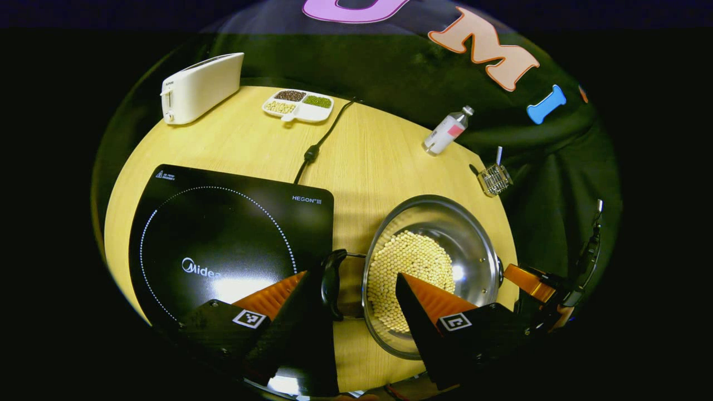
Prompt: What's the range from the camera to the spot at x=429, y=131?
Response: about 558 mm

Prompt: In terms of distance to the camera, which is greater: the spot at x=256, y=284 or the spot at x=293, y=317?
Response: the spot at x=256, y=284

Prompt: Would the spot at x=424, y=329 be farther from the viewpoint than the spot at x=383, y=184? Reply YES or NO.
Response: NO

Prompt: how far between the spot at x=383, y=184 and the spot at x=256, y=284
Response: about 279 mm

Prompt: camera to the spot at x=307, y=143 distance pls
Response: about 312 mm

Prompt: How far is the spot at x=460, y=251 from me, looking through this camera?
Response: about 274 mm

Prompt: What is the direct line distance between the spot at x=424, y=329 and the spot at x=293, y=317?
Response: about 76 mm

